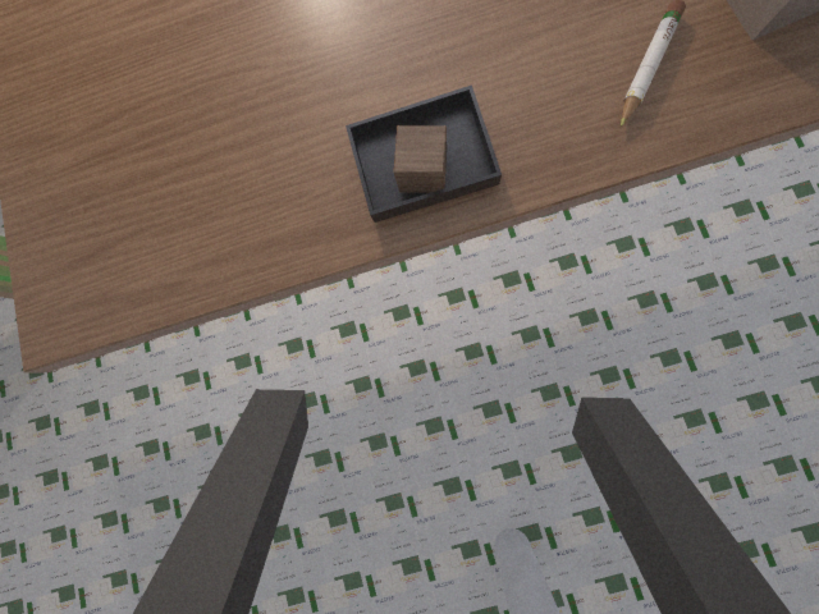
Input: Lateral shift needed to align the end effector with the marker in centimeters? Answer in JSON. Positive means right.
Output: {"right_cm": 22.4}
Input: Lateral shift needed to align the end effector with the tray at pixel (460, 159) in centimeters? Answer in JSON. Count right as positive.
Output: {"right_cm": 4.1}
Input: Lateral shift needed to align the end effector with the point at (614, 114) in centimeters? Answer in JSON. Count right as positive.
Output: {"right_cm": 19.3}
Input: Lateral shift needed to align the end effector with the point at (392, 134) in centimeters? Answer in JSON. Positive means right.
Output: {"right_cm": -2.7}
Input: How big a vertical shift, in the gripper's frame, aims the gripper at the marker in centimeters? Answer in JSON. Positive means up.
Output: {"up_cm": 11.1}
Input: Say whether the cube is less than 20 cm from the pincer tips. Answer in JSON.
Output: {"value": false}
